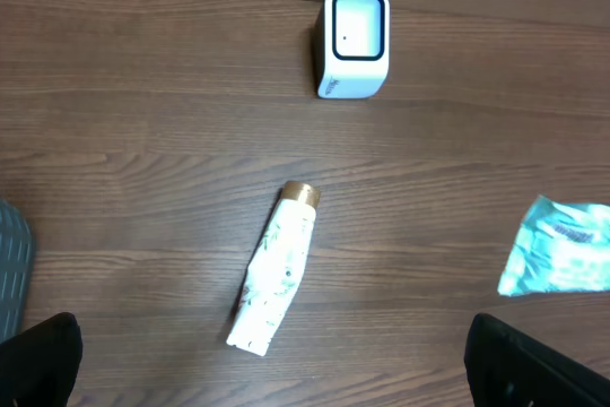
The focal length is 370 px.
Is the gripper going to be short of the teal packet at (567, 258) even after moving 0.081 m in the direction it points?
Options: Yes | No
Yes
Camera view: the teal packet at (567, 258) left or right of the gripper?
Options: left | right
right
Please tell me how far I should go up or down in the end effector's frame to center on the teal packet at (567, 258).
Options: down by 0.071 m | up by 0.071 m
down by 0.071 m
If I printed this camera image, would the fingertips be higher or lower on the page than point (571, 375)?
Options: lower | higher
higher
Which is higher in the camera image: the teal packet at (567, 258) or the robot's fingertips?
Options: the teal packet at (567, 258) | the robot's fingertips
the teal packet at (567, 258)
